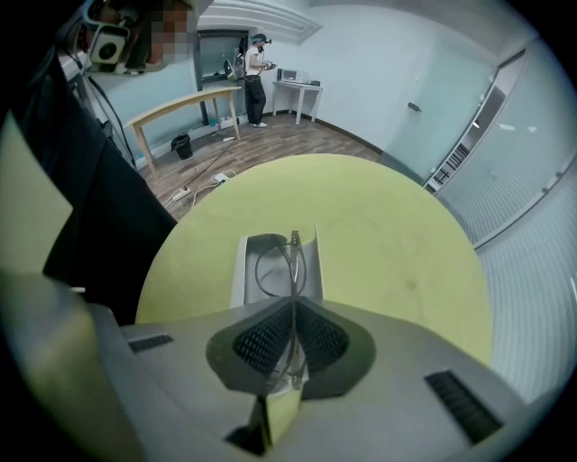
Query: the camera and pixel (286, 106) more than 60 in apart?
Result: Yes
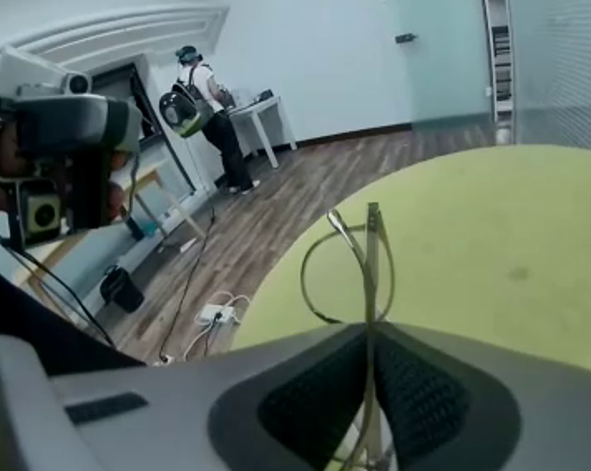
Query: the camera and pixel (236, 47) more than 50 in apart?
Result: Yes
